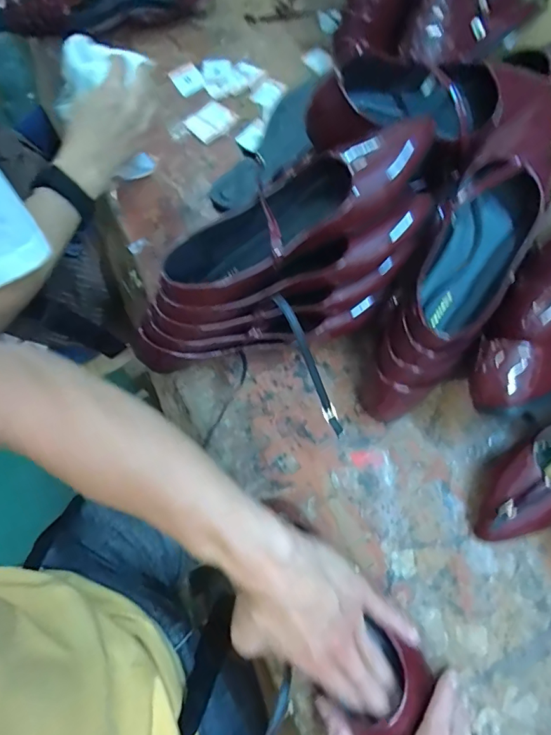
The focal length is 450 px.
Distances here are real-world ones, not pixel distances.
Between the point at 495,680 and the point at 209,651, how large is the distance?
301mm

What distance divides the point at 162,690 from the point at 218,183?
0.56 meters

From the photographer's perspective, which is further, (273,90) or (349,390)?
(273,90)

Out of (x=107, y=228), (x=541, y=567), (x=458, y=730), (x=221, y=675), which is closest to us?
(x=458, y=730)

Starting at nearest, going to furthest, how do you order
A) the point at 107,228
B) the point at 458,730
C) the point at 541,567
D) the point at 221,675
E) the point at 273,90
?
the point at 458,730 < the point at 541,567 < the point at 221,675 < the point at 107,228 < the point at 273,90

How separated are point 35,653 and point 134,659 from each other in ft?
0.32

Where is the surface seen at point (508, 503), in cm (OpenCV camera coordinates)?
(21.2, 12.4, 40.6)

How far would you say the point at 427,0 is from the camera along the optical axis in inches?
22.98

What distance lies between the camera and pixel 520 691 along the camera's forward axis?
1.286ft

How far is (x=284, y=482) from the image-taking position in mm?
459

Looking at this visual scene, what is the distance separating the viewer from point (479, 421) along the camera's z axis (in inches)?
18.72

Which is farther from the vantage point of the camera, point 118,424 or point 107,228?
point 107,228

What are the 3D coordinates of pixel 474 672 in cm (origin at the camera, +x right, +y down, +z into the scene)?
(17.5, 26.8, 39.3)

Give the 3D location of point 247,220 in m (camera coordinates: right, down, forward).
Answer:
(-0.026, -0.135, 0.411)

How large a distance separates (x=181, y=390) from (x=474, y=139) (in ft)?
1.29

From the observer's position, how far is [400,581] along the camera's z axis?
0.42 meters

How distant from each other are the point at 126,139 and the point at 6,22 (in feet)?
1.42

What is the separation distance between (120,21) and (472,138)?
575 mm

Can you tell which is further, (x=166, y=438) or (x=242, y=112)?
(x=242, y=112)

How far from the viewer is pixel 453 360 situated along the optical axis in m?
0.42

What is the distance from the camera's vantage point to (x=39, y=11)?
0.67 meters

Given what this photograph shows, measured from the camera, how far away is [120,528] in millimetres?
517

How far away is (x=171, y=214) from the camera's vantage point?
0.58m
